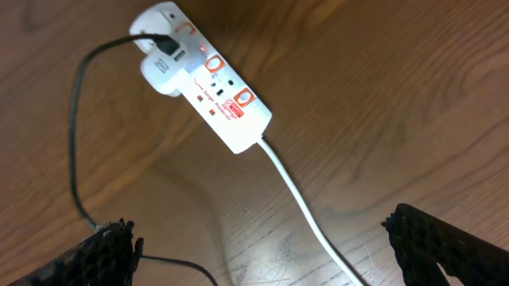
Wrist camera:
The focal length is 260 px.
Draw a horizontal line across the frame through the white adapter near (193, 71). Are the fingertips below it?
Yes.
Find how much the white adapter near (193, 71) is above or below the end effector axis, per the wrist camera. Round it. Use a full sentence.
For the arm to point straight at the white adapter near (193, 71), its up/down shift in the gripper's own frame is 2 centimetres up.
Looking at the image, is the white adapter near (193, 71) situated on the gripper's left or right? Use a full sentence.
In the photo, the white adapter near (193, 71) is found to the left of the gripper.
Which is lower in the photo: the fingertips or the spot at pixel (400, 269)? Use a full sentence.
The spot at pixel (400, 269) is lower in the photo.
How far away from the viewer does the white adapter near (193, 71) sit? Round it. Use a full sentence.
Measured from the camera, the white adapter near (193, 71) is 29 centimetres away.
